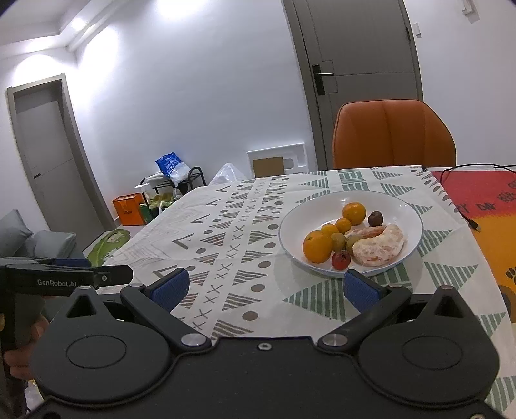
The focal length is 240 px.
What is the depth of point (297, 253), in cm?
31.7
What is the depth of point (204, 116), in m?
1.847
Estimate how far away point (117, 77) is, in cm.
178.7
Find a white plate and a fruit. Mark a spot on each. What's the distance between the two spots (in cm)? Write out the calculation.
White plate: at (318, 211), depth ≈ 39.7 cm
Fruit: at (318, 245), depth ≈ 29.9 cm
Difference in the image plane ≈ 4.8 cm
Depth difference = 39.7 - 29.9 = 9.8 cm
Total distance = √(difference in the image plane² + depth difference²) = √(4.8² + 9.8²) = 10.9 cm
